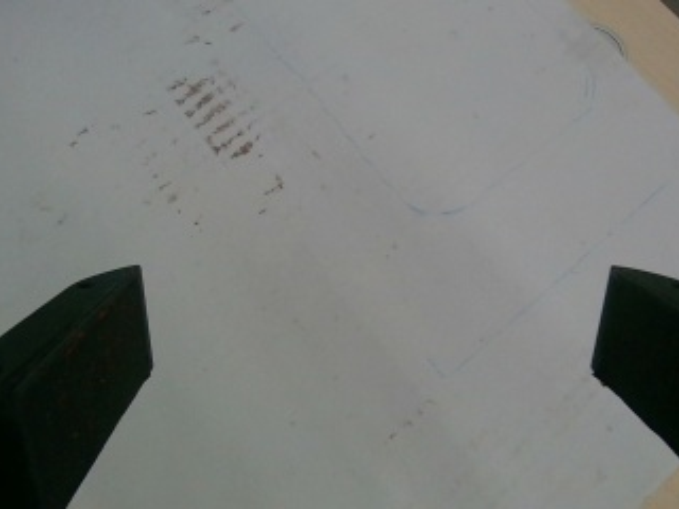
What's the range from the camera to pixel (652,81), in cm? about 35.2cm
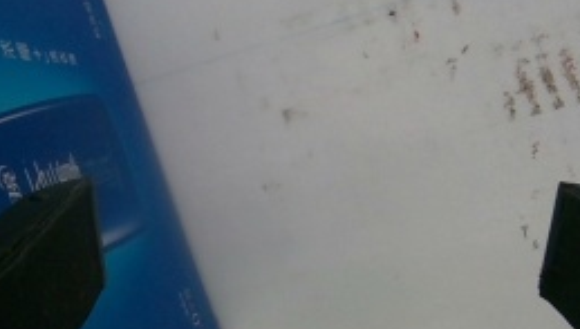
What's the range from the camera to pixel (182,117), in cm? about 27.3cm
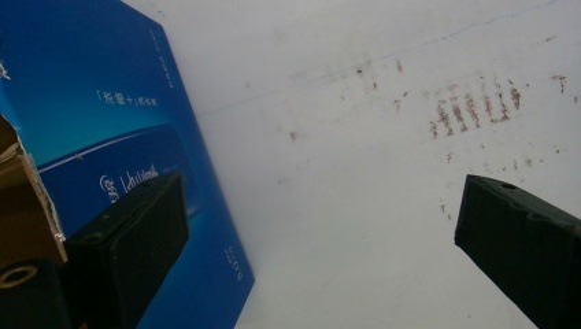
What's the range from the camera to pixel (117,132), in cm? about 15.7cm
